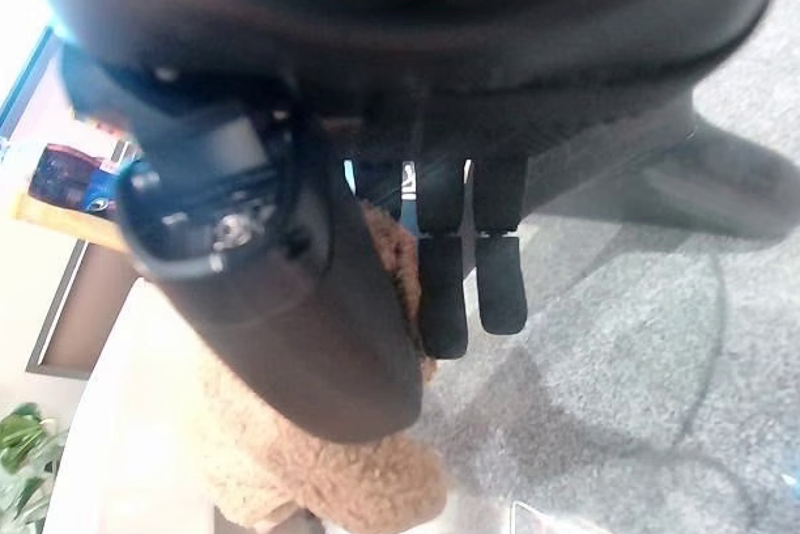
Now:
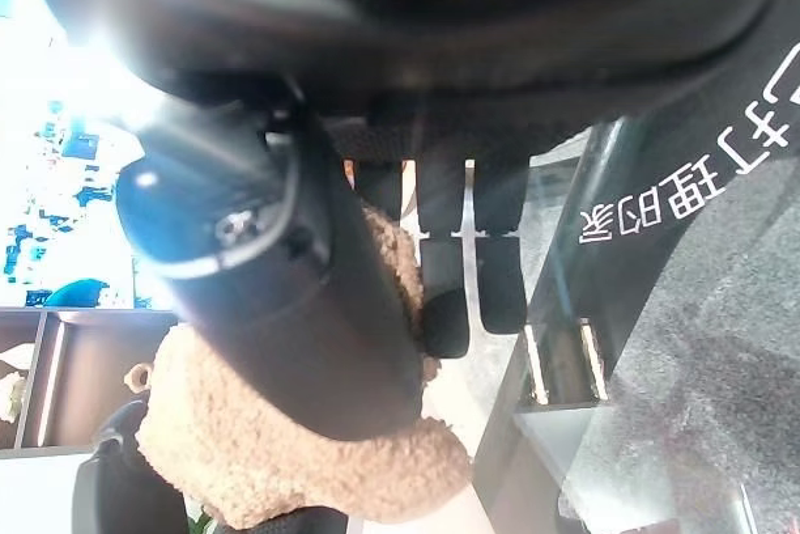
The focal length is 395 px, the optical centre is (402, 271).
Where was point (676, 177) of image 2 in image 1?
hidden
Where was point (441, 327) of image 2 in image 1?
on the gripper
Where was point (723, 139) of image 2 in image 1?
hidden
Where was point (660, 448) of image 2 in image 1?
hidden
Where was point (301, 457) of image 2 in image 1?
moved
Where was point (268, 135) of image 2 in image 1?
moved
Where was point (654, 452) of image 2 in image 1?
hidden
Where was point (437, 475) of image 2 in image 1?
moved
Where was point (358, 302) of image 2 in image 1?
on the gripper
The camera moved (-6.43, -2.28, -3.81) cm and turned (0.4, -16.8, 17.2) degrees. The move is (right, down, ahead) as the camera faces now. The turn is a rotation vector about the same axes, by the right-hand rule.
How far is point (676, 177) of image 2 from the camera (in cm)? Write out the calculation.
Match in image 1: hidden, so can't triangulate
Depth by eye ≈ 23.0 cm
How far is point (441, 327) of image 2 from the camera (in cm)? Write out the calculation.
Match in image 1: it moves with the camera, so can't triangulate
Depth by eye ≈ 10.3 cm
